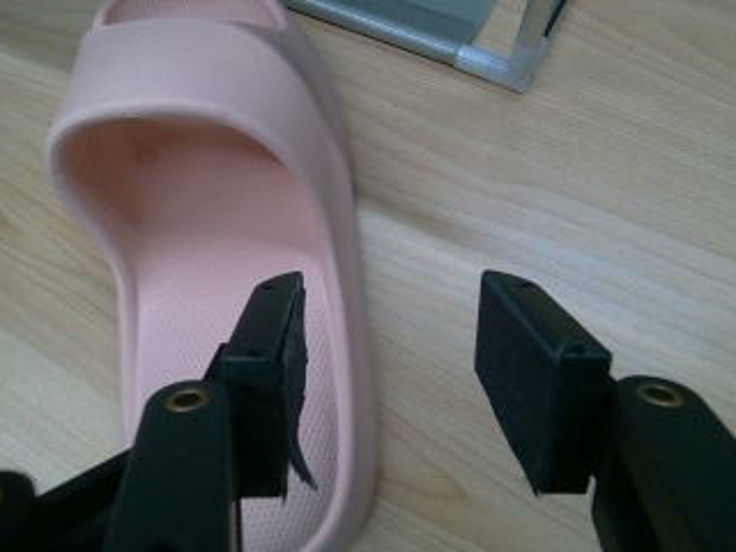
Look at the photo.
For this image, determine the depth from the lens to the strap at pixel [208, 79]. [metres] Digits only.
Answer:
0.156
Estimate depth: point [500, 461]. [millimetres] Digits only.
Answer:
184
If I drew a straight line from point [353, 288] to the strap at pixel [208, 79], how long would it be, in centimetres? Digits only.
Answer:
8.8
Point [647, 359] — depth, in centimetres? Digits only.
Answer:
19.3
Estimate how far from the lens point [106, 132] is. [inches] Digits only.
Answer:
7.4
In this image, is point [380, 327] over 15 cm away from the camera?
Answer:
Yes
